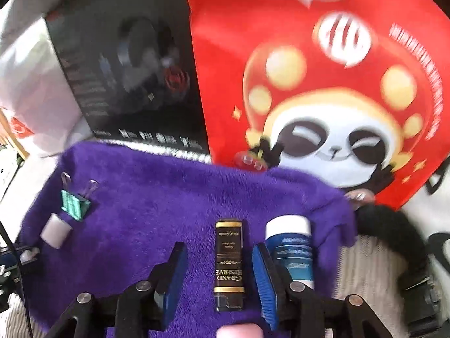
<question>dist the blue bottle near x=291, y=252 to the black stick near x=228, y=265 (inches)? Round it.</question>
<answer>2 inches</answer>
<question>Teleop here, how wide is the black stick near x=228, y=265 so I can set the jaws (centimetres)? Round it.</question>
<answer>2 centimetres</answer>
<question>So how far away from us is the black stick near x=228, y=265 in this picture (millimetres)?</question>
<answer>150 millimetres</answer>
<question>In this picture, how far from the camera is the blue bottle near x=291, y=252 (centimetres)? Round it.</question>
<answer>13 centimetres</answer>
